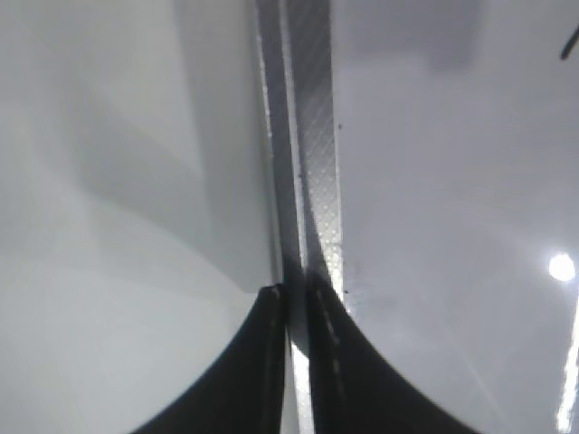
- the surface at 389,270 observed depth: 0.174 metres.
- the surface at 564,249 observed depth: 0.183 metres.
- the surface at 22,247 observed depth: 0.139 metres.
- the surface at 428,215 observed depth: 0.167 metres.
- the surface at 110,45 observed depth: 0.122 metres.
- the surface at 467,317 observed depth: 0.189 metres.
